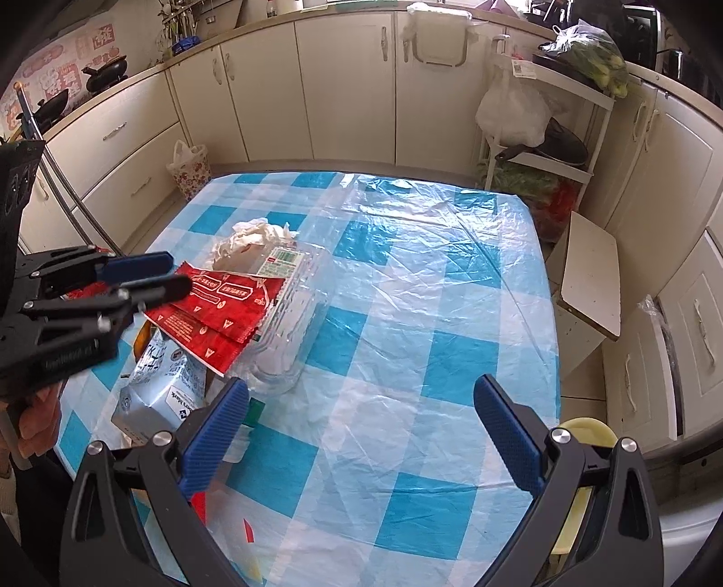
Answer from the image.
1. I want to know how far the white rack at pixel 556,165 is from the camera. (Unit: metres)
It's roughly 0.596 meters from the lens.
2. Find the distance between the blue-checked tablecloth at pixel 429,280 and the camera. (Unit: metres)
0.245 meters or so.
3. How far into the scene is the white stool at pixel 588,280, counting from the camera (metres)?
Close to 0.440 meters.
4. Where along the depth axis is the floral bag at pixel 190,172, counting from the camera (metres)?
Estimated at 0.990 meters.
5. Estimate the true distance between the white rack at pixel 556,165 and the label at pixel 282,262. (Unit: metres)
Around 0.839 meters.
6. What's the camera's distance to the red wrapper at pixel 217,307 (metres)?
I'd estimate 0.159 meters.
7. What's the camera depth reading for point 517,406 (metres)?
0.081 meters or so.
8. Compute the depth of the silver-blue pack at pixel 154,389 in camera coordinates. (Unit: metres)
Approximately 0.119 meters.
